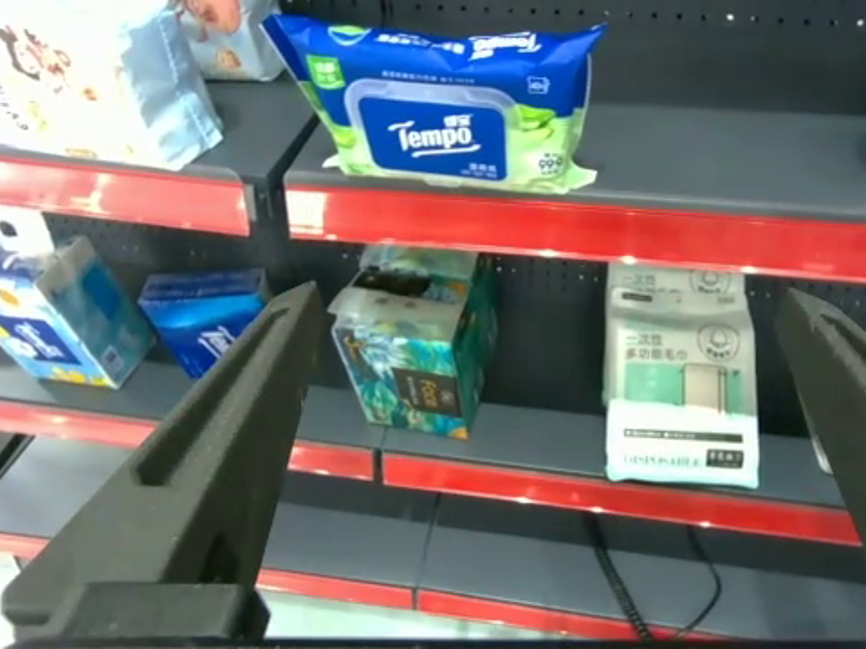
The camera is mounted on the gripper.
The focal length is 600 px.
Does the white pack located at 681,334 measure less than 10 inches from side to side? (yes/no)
Yes
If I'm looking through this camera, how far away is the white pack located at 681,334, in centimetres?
The depth is 69.1 centimetres.
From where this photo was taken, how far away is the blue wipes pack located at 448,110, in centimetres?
It's about 35.3 centimetres away.
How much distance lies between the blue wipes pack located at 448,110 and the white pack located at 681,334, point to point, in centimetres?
Roughly 43.2 centimetres in a straight line.
